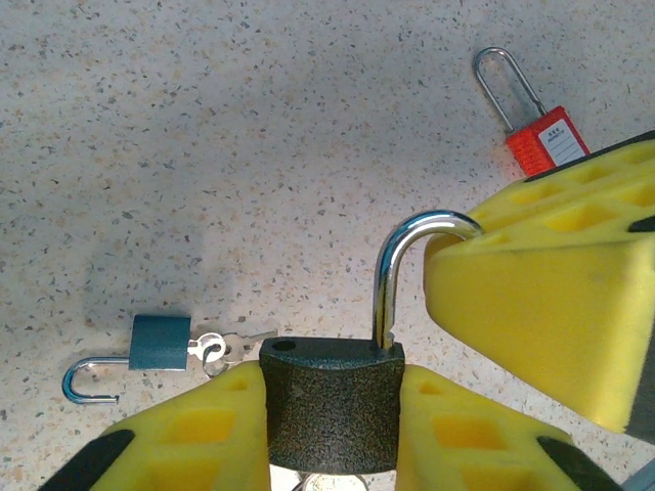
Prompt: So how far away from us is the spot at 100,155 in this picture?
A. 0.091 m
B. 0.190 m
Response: B. 0.190 m

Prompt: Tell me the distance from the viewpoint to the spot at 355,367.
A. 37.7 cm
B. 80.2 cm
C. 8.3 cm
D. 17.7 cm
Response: C. 8.3 cm

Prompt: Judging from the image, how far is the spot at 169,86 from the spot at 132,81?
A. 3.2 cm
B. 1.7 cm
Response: B. 1.7 cm

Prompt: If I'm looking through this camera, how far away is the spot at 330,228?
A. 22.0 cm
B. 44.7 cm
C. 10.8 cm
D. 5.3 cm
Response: A. 22.0 cm

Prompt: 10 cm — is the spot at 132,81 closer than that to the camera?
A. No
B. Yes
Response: A. No

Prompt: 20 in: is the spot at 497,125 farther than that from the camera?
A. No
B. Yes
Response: A. No

